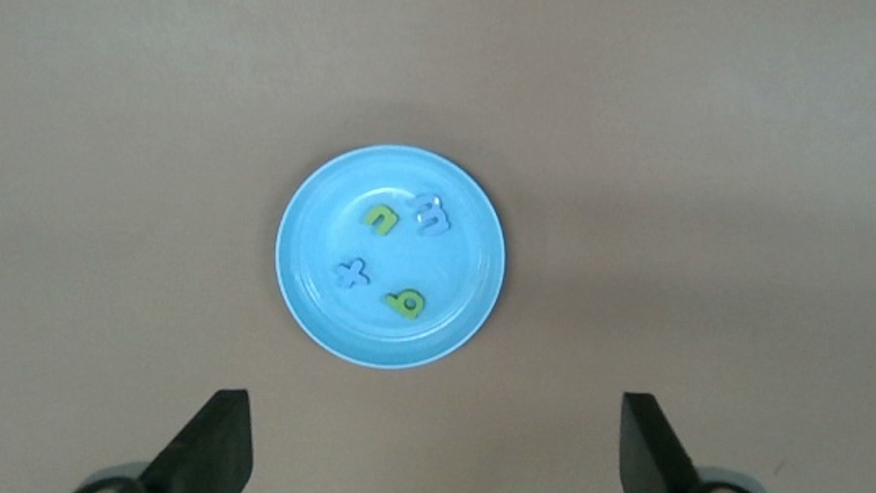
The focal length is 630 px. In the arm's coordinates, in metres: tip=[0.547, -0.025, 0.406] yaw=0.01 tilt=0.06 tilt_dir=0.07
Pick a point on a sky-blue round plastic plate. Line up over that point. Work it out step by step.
Sky-blue round plastic plate: at (392, 248)
Spot straight below the gripper: (438, 221)
Offset right in the image ≈ -0.042 m
Offset up in the image ≈ -0.026 m
Image right, in the arm's axes = (cos(yaw), sin(yaw)) = (cos(0.01), sin(0.01)) = (1.000, 0.010)
Image up, in the arm's axes = (-sin(yaw), cos(yaw)) = (-0.010, 1.000)
Move = offset right · image right + offset up · image up = -0.042 · (1.000, 0.010) + (-0.026) · (-0.010, 1.000) = (-0.042, -0.026) m
New position = tip + move = (0.547, -0.025) + (-0.042, -0.026) = (0.505, -0.051) m
Distance to move = √((-0.042)² + (-0.026)²) = 0.049 m
Lined up already (within 0.02 m)? 0.049 ≥ 0.02, so no
